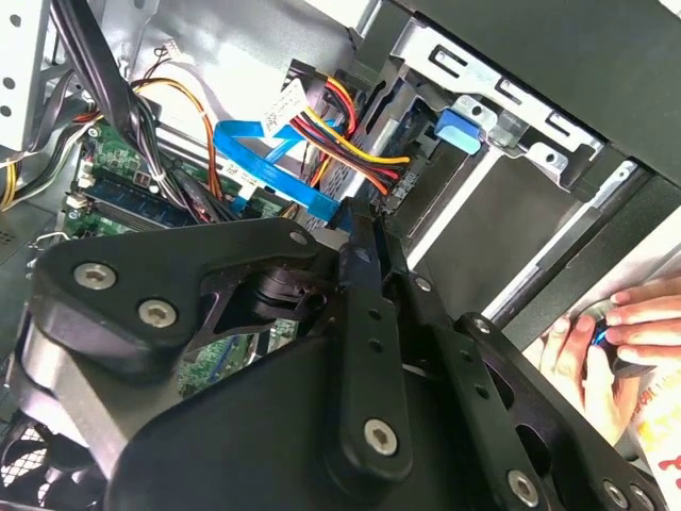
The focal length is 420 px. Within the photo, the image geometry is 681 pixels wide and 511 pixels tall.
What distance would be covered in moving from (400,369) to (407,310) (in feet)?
0.133

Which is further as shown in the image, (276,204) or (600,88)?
(276,204)

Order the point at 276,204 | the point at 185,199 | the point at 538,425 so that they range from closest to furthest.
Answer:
the point at 538,425, the point at 185,199, the point at 276,204

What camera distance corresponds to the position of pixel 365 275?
109mm

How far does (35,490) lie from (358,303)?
347 mm

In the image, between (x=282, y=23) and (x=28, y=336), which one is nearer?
(x=28, y=336)

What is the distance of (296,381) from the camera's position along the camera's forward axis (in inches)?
2.89

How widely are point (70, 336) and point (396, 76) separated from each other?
174mm

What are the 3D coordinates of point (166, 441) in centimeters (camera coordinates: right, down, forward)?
(-2.3, 2.5, 5.5)

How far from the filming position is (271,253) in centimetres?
9.9

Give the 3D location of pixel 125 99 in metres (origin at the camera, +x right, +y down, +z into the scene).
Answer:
(-0.093, -0.067, 0.183)

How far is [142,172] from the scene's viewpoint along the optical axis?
297mm

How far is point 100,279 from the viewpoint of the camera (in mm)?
69

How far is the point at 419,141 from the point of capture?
0.521ft

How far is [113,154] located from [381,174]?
0.226m

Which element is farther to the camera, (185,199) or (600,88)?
(185,199)

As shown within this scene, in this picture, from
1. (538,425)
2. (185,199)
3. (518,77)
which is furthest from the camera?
(185,199)

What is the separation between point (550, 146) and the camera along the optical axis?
0.508 ft

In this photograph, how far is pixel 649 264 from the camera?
15.25 inches

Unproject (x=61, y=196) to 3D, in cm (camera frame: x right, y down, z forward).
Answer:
(-21.4, -4.4, 32.3)

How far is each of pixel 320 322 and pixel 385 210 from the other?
0.078m

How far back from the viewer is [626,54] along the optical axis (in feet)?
0.412

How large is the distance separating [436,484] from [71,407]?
0.059 metres
